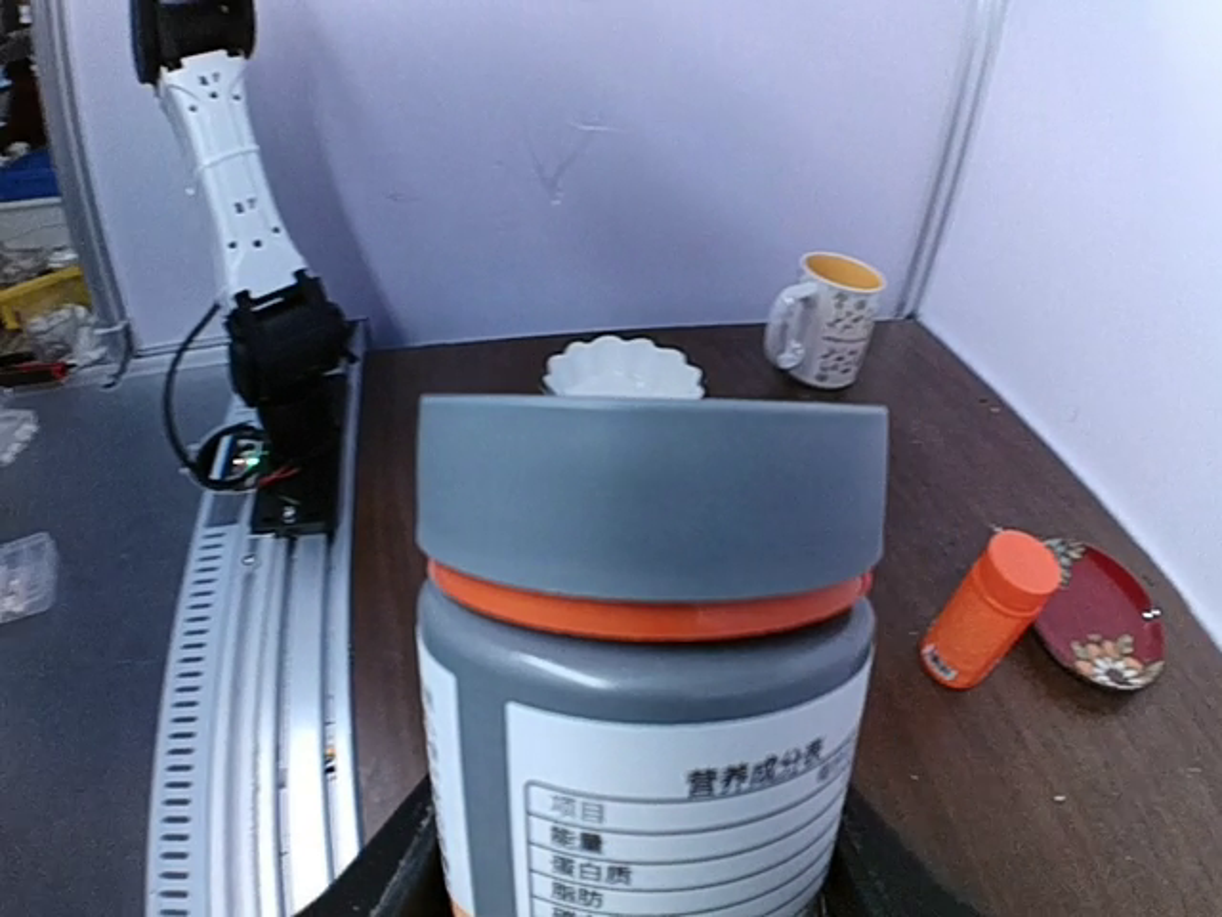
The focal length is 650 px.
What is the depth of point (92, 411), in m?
0.51
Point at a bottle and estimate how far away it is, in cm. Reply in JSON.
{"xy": [1007, 587], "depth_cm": 32.2}
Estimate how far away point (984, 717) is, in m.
0.36
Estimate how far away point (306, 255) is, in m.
0.60
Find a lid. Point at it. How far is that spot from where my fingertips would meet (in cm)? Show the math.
Where the fingertips would meet: pixel (630, 801), depth ≈ 9.2 cm
Lid: pixel (592, 497), depth ≈ 4.6 cm
Forward = object depth - fingertip depth = 4.6 - 9.2 = -4.6 cm
Right of the fingertips ≈ -0.4 cm
Down from the fingertips ≈ -5.1 cm
Total distance = sqrt(forward^2 + right^2 + down^2) = sqrt((-4.6)^2 + (-0.4)^2 + (-5.1)^2) = 6.9 cm
